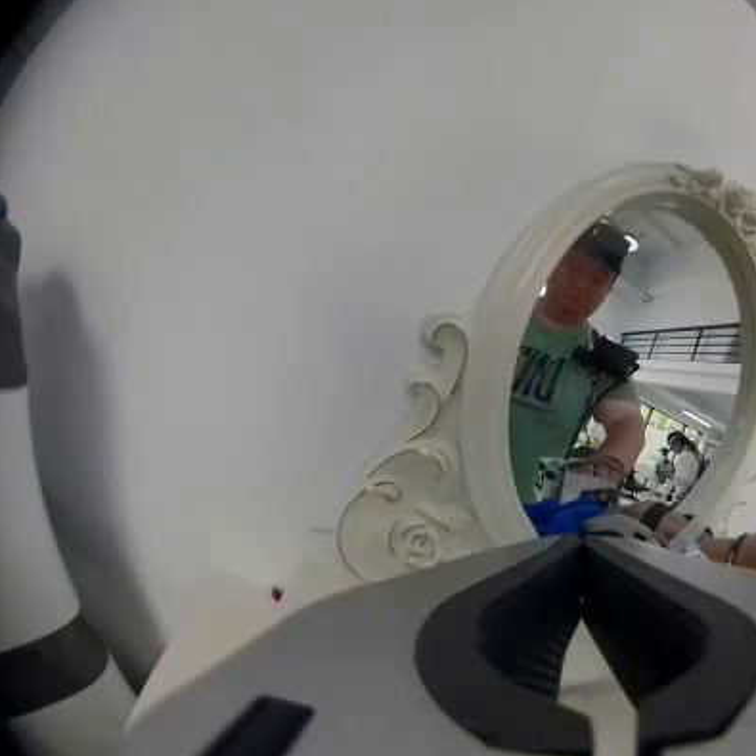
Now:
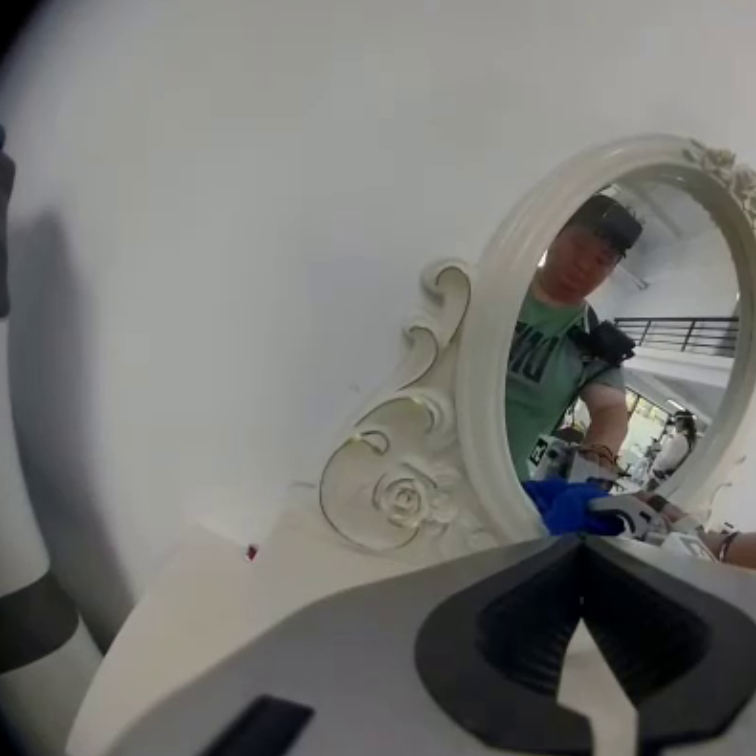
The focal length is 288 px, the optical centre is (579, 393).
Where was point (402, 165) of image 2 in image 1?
[393, 220]
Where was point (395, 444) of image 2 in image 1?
[406, 493]
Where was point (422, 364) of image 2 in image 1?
[426, 417]
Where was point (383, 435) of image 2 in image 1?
[395, 485]
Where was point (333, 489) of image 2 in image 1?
[350, 536]
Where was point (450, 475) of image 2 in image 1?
[461, 518]
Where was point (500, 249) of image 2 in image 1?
[494, 298]
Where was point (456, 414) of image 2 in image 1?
[462, 461]
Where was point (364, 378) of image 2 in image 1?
[373, 429]
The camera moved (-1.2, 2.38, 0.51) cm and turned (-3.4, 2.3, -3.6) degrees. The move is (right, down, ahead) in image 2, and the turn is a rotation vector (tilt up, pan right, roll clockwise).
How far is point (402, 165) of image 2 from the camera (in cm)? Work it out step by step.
In image 1: (393, 220)
Lens distortion: too large to triangulate
Depth by eye ≈ 21.4 cm
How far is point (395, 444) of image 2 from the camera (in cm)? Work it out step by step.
In image 1: (406, 493)
Lens distortion: too large to triangulate
Depth by eye ≈ 25.6 cm
